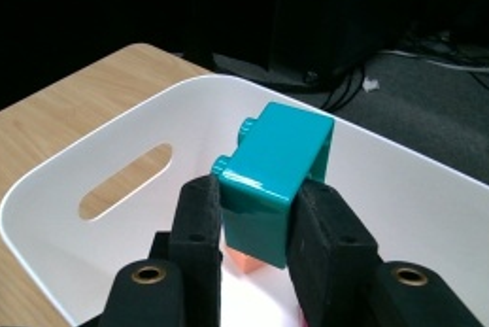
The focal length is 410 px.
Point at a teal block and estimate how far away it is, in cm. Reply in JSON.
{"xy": [272, 182], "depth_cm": 10.0}
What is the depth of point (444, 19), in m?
1.820
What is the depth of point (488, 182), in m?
1.313
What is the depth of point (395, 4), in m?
1.673
